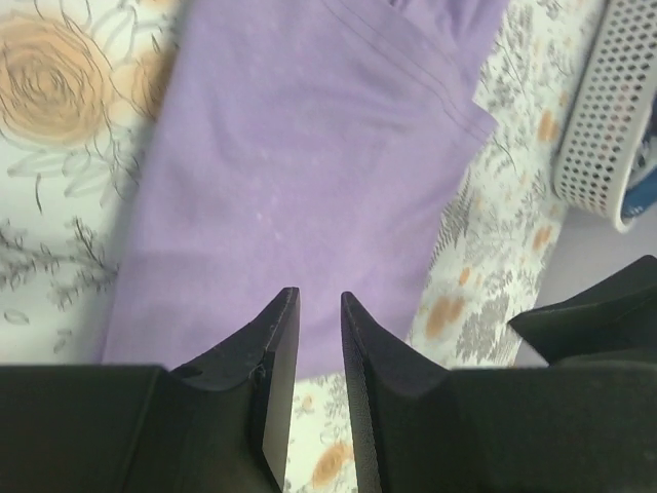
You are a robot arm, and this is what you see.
How far away does the surface at 330,106 sit from the point where this was shot? Report lengths in inches. A rough figure will do.
9
Between the surface at 408,195 and the surface at 543,134, how far is it? Report lengths in inches. A rough figure will do.
11
Relative to the camera, is the surface at 543,134 nearer than the surface at 340,95? (yes/no)
no
For the log: distance between the surface at 320,128 and the surface at 340,95? Report lengths in inches. A rough figure will do.
1
If I'm looking through this camera, how far away is the surface at 377,328? Report lengths in inches. A rough figure will do.
4
Report the point-to-point distance between the surface at 260,247 and the surface at 377,328. Report lengths in inches. A rough figure will do.
5
depth of the surface at 260,247
Report lengths in inches. A rough figure will do.
8
Check whether the surface at 408,195 lies at a greater depth than the surface at 320,128. (yes/no)
yes
